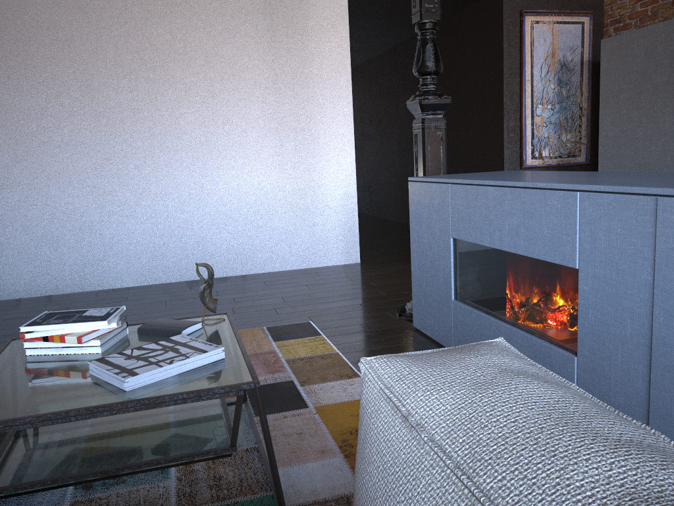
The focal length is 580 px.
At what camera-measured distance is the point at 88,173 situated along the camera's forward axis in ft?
15.2

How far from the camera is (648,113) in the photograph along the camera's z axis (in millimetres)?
4419

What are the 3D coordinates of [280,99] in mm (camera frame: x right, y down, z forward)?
(-480, -1336, 4973)

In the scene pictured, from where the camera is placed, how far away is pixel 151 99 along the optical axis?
4689 mm

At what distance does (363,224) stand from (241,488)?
6.71 meters

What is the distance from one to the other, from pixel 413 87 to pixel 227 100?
11.0 feet

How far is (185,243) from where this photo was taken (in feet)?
16.2

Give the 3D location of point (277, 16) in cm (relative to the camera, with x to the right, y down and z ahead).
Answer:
(-50, -200, 487)

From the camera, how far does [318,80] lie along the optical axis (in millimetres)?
5036

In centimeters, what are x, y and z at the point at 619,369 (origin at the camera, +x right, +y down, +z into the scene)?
(84, 34, 174)

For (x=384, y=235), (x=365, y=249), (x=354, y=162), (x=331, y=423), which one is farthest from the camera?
(x=384, y=235)

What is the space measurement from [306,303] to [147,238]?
1.68 m

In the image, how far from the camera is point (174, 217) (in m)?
4.87

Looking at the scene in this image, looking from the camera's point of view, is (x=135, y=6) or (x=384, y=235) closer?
(x=135, y=6)

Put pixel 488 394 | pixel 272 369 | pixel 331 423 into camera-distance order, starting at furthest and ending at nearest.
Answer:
pixel 272 369, pixel 331 423, pixel 488 394

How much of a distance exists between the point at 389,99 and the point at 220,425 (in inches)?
284

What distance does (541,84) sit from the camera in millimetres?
5572

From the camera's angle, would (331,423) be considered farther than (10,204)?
No

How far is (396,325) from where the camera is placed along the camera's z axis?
11.0ft

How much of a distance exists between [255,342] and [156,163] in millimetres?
2290

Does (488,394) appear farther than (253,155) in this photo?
No

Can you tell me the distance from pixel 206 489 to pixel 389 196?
721 cm

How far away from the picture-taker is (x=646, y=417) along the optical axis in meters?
1.66
